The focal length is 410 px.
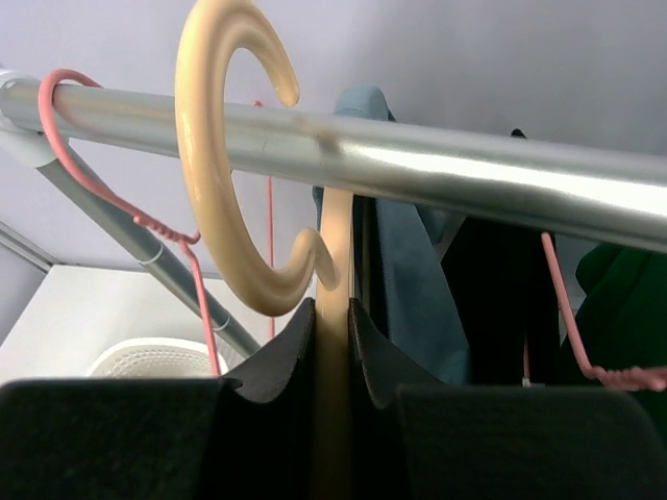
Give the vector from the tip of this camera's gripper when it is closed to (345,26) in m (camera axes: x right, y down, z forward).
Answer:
(0.007, -0.197, 0.173)

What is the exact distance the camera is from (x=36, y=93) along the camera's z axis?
15.3 centimetres

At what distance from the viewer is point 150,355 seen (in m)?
0.622

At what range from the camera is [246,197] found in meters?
0.537

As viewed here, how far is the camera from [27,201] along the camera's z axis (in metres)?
0.659

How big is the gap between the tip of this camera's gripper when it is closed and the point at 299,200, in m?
0.386

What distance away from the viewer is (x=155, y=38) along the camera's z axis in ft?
1.186

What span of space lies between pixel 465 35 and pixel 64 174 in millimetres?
289

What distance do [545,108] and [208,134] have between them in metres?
0.359

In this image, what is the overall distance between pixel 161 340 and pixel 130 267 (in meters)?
0.266

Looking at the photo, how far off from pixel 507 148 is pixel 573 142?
343 mm

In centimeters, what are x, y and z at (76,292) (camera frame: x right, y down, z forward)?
(-51.6, 7.8, 79.6)

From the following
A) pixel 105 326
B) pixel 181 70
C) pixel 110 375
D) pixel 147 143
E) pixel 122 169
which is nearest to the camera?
pixel 181 70

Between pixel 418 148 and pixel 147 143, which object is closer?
pixel 418 148

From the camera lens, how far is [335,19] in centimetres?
31.9

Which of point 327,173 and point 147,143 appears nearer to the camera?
point 327,173

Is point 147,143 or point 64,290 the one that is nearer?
point 147,143

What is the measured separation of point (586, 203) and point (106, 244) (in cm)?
80.4

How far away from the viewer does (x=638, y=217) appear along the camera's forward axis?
0.258ft

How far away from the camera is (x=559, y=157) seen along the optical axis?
8.4 centimetres

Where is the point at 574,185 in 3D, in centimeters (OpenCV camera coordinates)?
(4.8, -1.4, 8.2)

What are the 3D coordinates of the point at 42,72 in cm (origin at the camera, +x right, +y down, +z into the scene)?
(-30.8, -18.8, 41.9)

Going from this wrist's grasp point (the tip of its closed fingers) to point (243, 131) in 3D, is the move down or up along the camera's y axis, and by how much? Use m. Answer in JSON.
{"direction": "up", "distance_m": 0.049}

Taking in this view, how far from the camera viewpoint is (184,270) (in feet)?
1.043

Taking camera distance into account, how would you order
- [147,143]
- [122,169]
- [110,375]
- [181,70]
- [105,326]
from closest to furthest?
[181,70]
[147,143]
[122,169]
[110,375]
[105,326]

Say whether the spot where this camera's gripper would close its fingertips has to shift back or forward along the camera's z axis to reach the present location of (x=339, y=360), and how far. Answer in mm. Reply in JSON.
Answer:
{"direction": "back", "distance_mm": 34}

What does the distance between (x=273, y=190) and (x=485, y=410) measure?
498 mm
